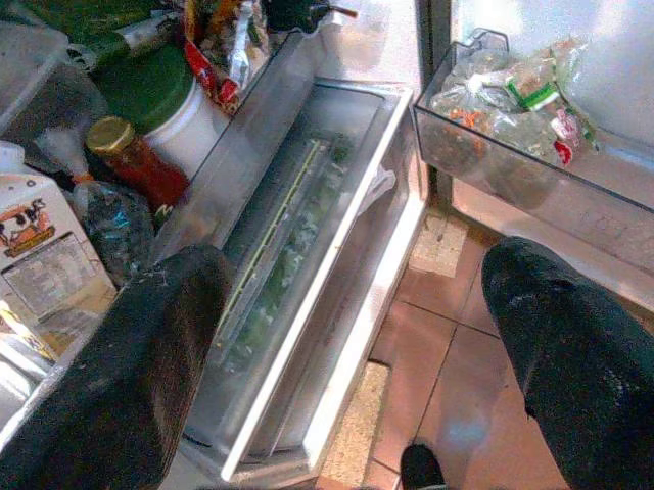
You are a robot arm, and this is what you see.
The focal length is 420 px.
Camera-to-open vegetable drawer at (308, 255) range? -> 497 mm
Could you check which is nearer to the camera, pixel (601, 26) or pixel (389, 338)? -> pixel (601, 26)
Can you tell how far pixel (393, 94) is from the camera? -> 550 mm
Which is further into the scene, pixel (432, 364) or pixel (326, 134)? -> pixel (432, 364)
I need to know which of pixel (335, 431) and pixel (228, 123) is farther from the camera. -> pixel (335, 431)
